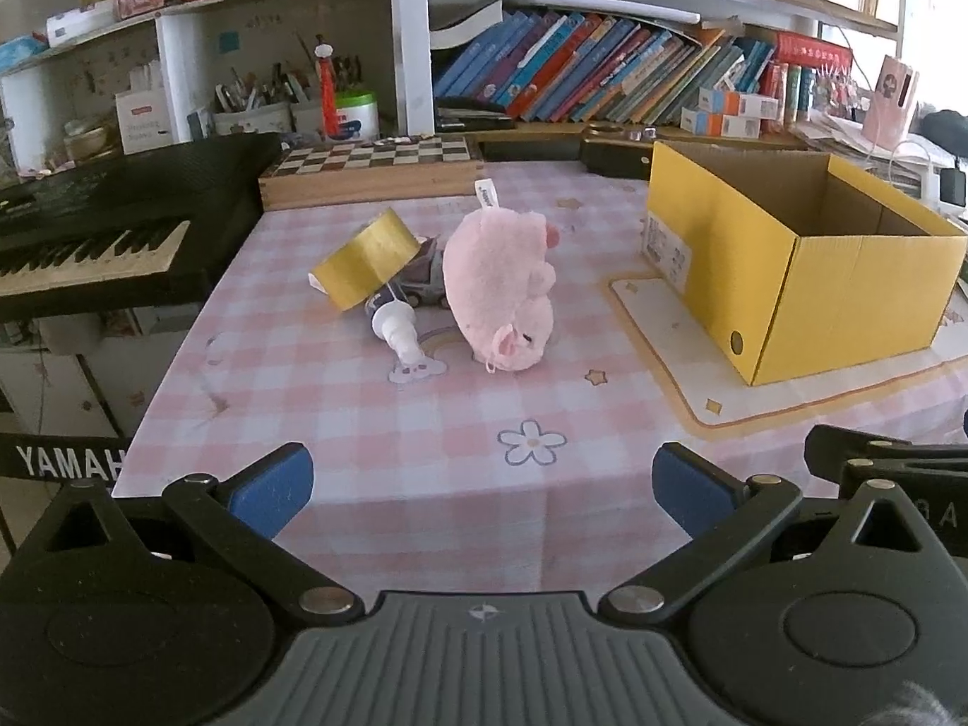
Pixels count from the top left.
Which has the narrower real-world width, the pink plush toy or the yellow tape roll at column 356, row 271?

yellow tape roll

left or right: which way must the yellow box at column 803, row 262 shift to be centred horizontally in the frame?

left

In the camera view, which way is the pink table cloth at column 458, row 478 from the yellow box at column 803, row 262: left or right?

left

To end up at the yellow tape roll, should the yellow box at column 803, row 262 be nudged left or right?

left

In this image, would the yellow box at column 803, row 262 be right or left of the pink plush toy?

right

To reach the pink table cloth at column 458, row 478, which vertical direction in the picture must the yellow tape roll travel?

down

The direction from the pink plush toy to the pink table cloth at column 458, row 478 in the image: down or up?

down

